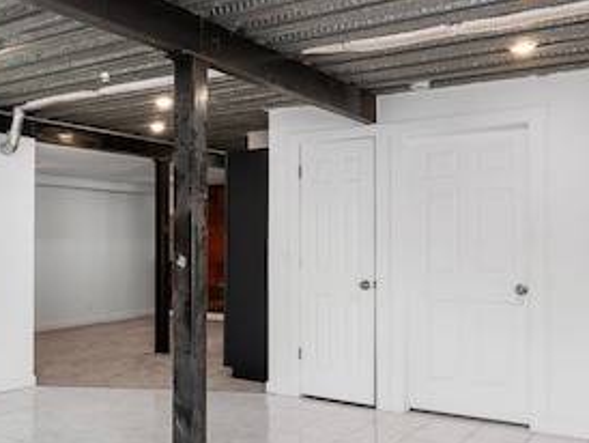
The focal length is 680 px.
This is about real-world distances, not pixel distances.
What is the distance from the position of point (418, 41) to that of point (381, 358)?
2627mm

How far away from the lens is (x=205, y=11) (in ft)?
11.5

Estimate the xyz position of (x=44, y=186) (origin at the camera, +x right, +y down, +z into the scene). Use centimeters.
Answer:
(-369, -53, 958)

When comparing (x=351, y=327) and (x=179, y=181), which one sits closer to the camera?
(x=179, y=181)

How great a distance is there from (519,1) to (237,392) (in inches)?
153

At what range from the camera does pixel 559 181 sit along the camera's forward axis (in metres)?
5.18

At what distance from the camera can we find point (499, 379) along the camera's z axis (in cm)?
534

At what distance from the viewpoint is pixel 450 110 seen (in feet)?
18.0

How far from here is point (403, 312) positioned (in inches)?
221

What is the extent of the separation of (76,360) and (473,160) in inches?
182

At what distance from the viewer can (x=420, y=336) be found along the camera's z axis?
18.4 ft

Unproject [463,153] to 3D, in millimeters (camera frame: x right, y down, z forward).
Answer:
(1191, -496, 5491)

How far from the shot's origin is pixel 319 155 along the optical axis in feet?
19.4

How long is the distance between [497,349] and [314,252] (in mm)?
1548

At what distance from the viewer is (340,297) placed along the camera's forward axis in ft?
19.1

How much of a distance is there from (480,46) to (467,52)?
0.50 ft

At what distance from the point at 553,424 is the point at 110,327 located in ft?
21.6

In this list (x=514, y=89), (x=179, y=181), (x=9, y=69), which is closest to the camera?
(x=179, y=181)

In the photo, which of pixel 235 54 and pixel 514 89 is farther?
pixel 514 89

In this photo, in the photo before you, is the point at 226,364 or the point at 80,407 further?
the point at 226,364

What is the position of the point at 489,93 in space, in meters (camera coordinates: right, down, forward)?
(1.34, -0.91, 5.38)

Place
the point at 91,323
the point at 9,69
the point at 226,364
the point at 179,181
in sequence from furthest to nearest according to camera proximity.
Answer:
1. the point at 91,323
2. the point at 226,364
3. the point at 9,69
4. the point at 179,181

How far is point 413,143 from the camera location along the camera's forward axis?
5629 mm
